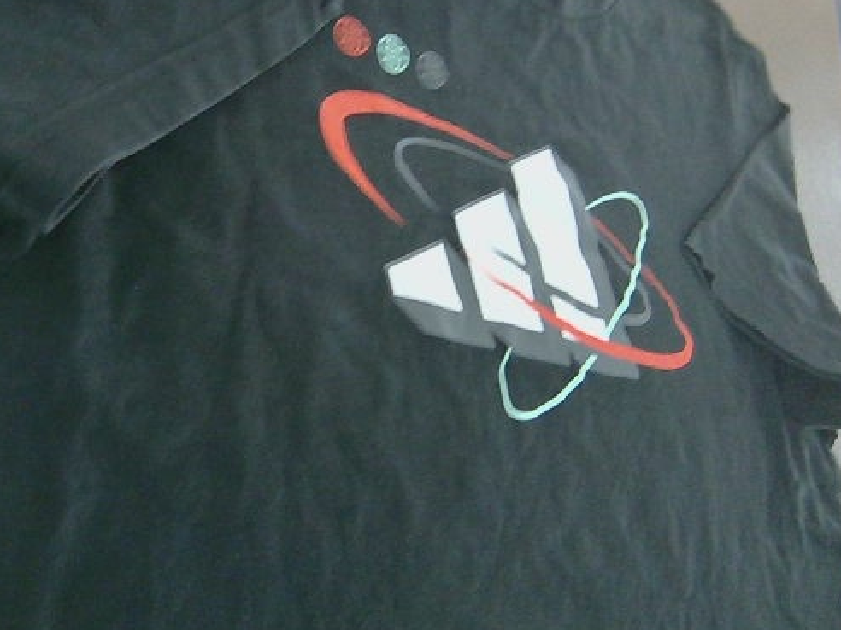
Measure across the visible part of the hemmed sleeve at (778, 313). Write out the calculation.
Real size ≈ 16.8 cm
Endpoints: (735, 177), (813, 424)
Apparent size = √((813 - 735)² + (424 - 177)²) = 259 px
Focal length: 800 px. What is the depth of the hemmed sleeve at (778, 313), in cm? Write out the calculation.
Distance = focal length × real size / apparent size = 800 × 16.8 / 259 = 51.9 cm
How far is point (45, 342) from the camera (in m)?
0.262
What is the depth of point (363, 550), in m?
0.309
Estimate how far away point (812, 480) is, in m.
0.507
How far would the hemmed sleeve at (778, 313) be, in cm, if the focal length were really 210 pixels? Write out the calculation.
Distance = focal length × real size / apparent size = 210 × 16.8 / 259 = 13.6 cm
